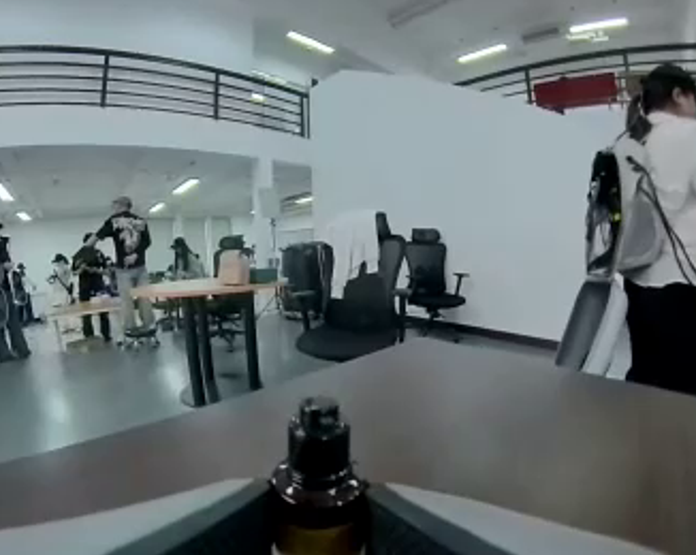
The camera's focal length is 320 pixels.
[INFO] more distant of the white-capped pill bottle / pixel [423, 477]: No white-capped pill bottle visible.
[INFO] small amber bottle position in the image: [321, 553]
